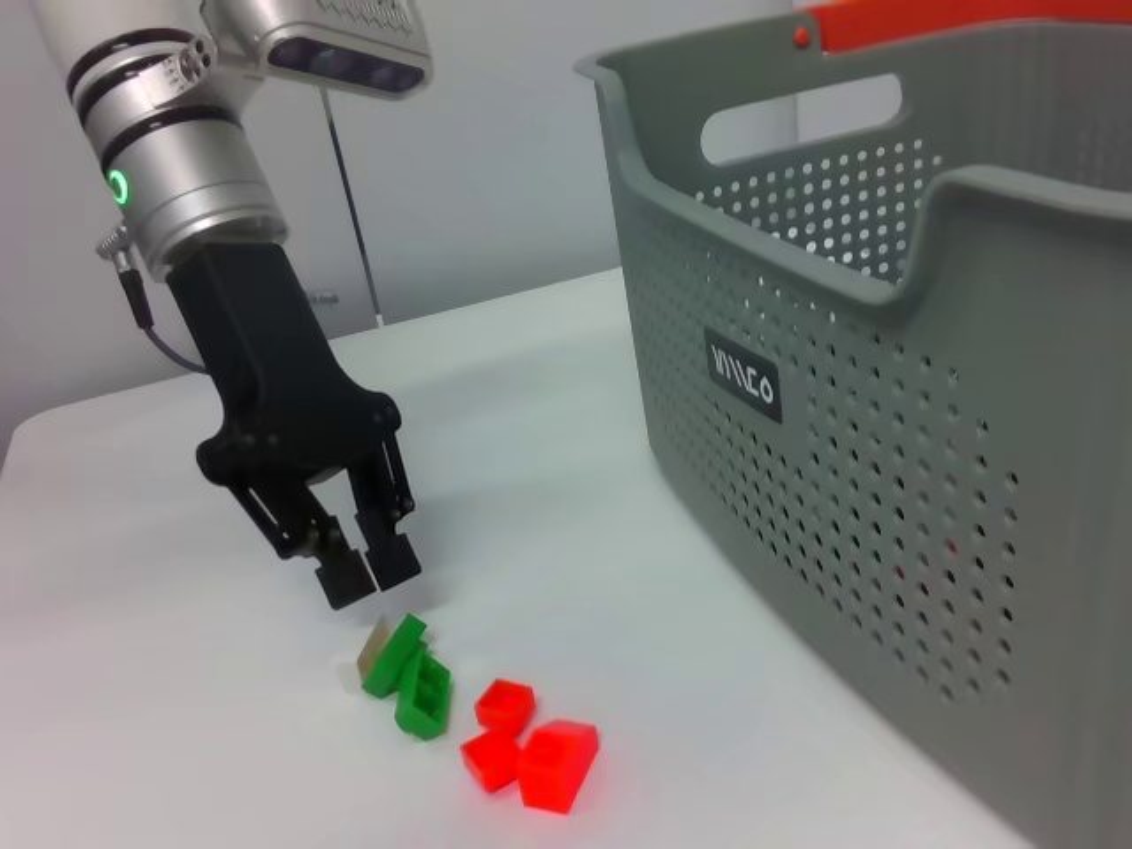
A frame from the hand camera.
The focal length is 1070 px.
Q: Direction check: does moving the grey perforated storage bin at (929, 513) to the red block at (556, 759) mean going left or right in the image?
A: left
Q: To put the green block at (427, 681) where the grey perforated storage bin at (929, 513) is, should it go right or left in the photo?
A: right
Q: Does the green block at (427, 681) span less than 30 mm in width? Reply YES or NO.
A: YES
